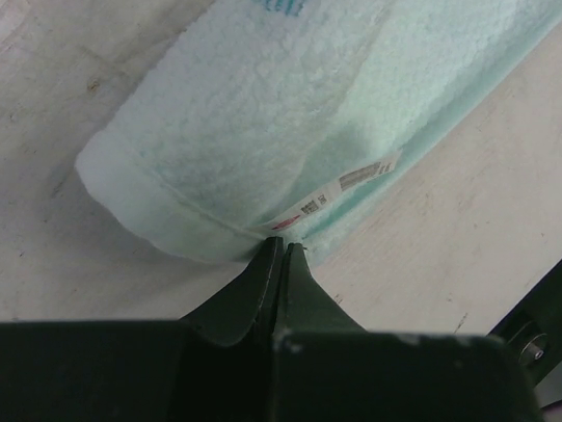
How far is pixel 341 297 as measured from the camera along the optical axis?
185mm

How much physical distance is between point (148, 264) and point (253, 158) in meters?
0.053

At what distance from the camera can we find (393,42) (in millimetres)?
132

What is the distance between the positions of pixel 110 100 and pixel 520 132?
17.5 centimetres

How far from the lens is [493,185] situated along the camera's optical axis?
194 millimetres

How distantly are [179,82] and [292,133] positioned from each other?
3.4 cm

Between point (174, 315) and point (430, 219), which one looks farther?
point (430, 219)

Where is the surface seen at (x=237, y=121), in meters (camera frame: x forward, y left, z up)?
(0.108, 0.011, 0.024)

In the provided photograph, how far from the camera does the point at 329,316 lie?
0.266 feet

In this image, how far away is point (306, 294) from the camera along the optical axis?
93 mm

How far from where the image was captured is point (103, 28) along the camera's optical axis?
0.101 metres

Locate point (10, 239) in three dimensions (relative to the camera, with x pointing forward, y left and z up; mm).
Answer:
(115, 75, -8)

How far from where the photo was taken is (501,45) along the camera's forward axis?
0.489 ft

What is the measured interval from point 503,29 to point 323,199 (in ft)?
0.302

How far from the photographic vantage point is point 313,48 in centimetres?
10.7

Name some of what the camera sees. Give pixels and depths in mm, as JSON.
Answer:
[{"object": "small label", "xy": [325, 194], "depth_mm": 143}, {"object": "towel", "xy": [278, 106], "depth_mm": 110}]

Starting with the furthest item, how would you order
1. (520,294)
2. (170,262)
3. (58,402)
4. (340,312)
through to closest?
1. (520,294)
2. (170,262)
3. (340,312)
4. (58,402)

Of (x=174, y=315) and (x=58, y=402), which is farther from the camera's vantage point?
(x=174, y=315)
